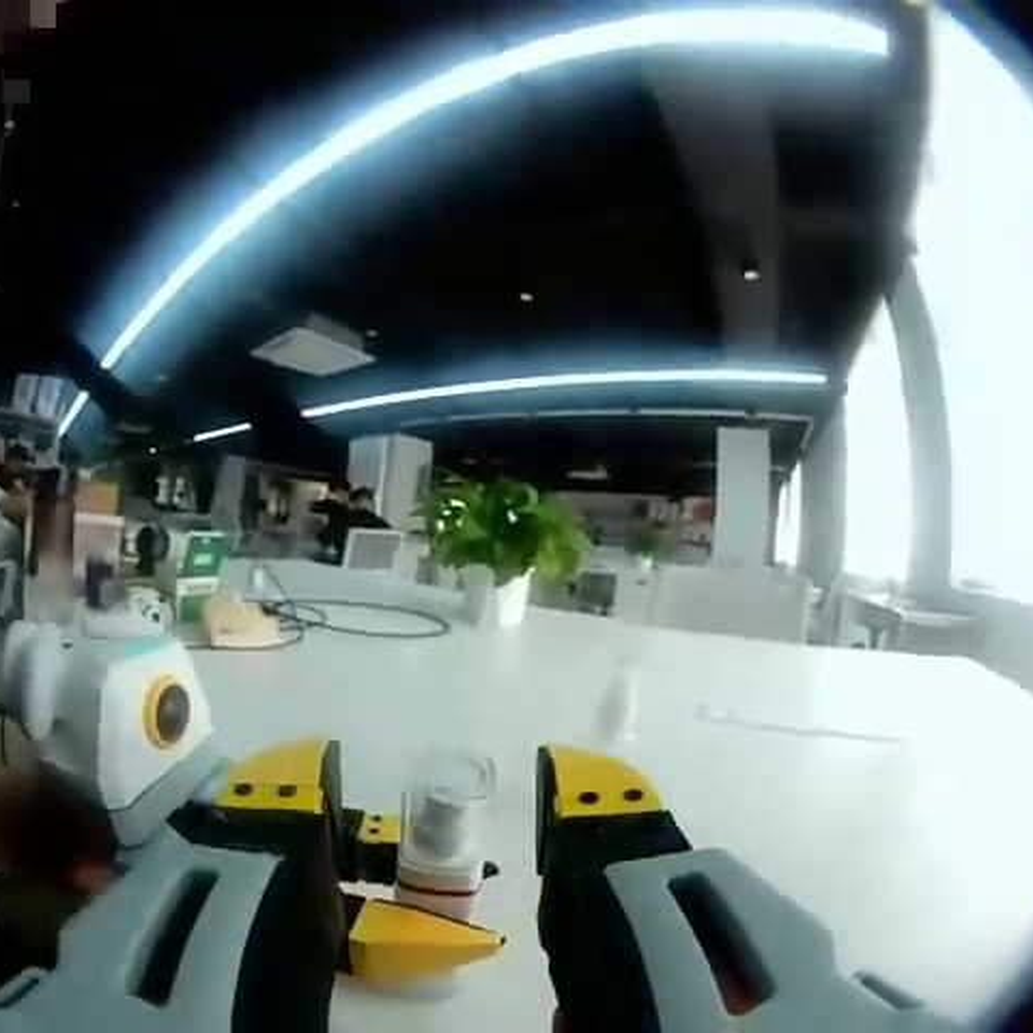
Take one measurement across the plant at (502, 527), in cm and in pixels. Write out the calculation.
Physical size ≈ 21.2 cm
Edge pixels: (502, 478), (502, 584)
Size in the image = 584 − 478 = 106 px
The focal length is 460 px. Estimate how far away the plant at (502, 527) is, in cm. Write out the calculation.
Depth = focal length × physical size ÷ size in the image = 460 × 21.2 ÷ 106 = 92.0 cm
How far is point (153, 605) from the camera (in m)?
0.560
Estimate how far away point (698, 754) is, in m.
0.367
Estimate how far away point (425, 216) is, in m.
2.187
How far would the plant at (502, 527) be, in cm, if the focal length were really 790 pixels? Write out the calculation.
Depth = focal length × physical size ÷ size in the image = 790 × 21.2 ÷ 106 = 158.0 cm
